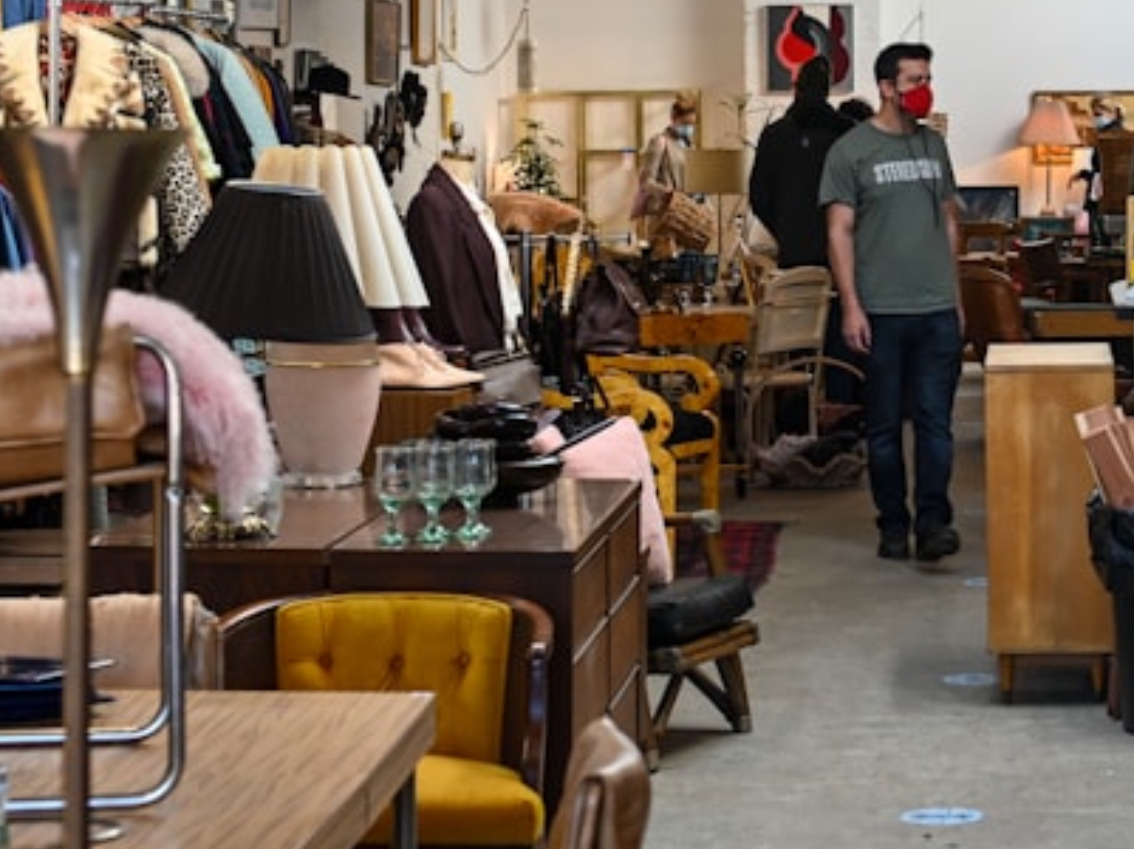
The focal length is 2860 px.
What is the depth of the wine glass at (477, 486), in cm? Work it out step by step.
Edge pixels: (475, 439), (475, 546)
Physical span: about 20.1 cm
Apparent span = 546 - 439 = 107 px
Distance = focal length * physical span / apparent span = 2860 * 20.1 / 107 = 537.3 cm
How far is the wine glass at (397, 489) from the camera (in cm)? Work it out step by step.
Edge pixels: (395, 443), (395, 548)
Physical span: about 19.8 cm
Apparent span = 548 - 443 = 105 px
Distance = focal length * physical span / apparent span = 2860 * 19.8 / 105 = 539.3 cm
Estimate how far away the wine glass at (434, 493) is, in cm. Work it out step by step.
Edge pixels: (433, 439), (431, 548)
Physical span: about 20.5 cm
Apparent span = sqrt((433 - 431)^2 + (548 - 439)^2) = 109 px
Distance = focal length * physical span / apparent span = 2860 * 20.5 / 109 = 537.9 cm
